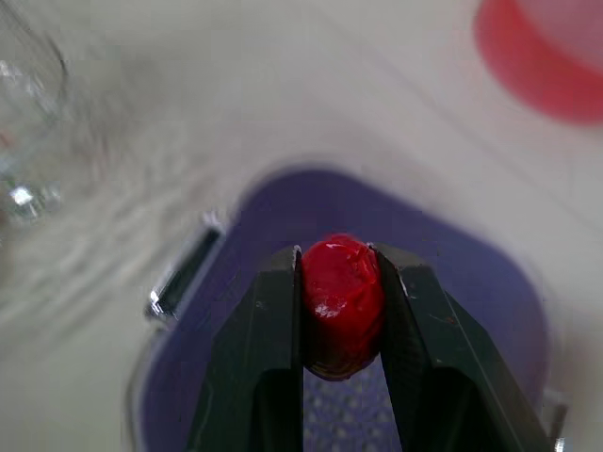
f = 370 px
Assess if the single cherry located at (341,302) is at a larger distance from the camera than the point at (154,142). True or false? false
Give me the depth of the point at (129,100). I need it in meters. roughly 0.249 meters
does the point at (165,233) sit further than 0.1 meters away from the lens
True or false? true
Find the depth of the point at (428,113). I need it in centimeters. roughly 28.5 centimeters
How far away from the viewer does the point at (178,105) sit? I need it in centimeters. roughly 25.4 centimeters
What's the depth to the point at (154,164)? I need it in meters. roughly 0.237 meters
